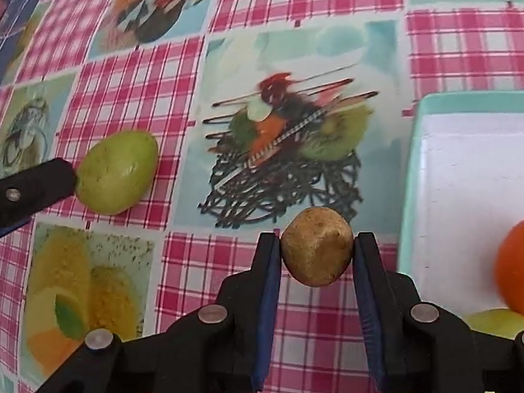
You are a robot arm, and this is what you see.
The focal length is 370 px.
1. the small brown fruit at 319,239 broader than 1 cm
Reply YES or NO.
YES
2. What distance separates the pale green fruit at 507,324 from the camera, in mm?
around 98 mm
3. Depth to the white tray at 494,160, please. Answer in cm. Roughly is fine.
around 15 cm
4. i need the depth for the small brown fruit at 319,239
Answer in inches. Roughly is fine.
around 4 in
